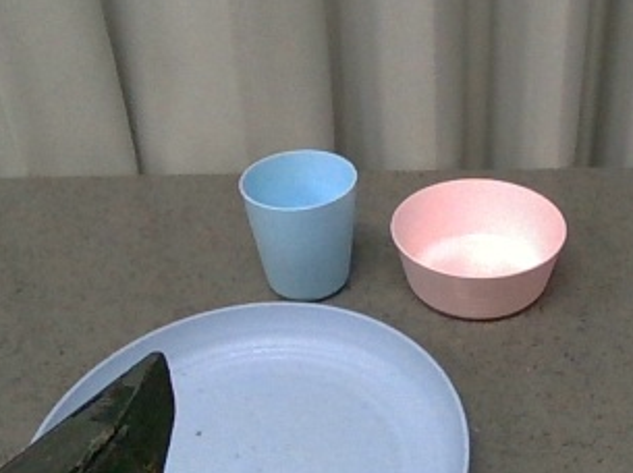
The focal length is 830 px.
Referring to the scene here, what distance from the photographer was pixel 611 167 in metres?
0.728

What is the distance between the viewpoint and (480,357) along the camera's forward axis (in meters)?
0.513

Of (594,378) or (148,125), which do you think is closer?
(594,378)

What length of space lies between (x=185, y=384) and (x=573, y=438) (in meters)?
0.227

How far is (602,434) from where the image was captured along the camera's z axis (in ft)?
1.478

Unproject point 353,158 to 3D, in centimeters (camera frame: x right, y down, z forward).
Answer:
(3.5, -7.1, 75.4)

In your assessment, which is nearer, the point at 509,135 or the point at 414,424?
the point at 414,424

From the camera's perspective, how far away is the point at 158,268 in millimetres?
628

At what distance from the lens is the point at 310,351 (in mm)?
515

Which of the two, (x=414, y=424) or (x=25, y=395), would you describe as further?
(x=25, y=395)

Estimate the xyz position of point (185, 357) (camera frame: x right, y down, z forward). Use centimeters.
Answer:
(-7.7, 7.2, 51.8)

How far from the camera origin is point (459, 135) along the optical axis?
72.2cm

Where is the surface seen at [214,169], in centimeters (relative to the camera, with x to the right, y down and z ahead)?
(-8.7, -6.0, 74.8)

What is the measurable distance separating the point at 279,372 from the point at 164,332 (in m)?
0.072

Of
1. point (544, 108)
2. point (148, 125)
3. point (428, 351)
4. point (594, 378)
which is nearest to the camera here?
point (594, 378)

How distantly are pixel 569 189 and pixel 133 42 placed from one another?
0.383 metres

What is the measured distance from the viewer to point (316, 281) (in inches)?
22.23

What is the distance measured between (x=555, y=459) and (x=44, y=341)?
1.097ft

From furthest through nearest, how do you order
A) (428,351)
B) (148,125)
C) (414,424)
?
1. (148,125)
2. (428,351)
3. (414,424)

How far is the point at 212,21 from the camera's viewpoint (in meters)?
0.661

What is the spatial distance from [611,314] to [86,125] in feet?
1.505

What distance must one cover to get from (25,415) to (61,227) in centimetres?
21.0

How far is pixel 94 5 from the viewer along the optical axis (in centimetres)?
67.1
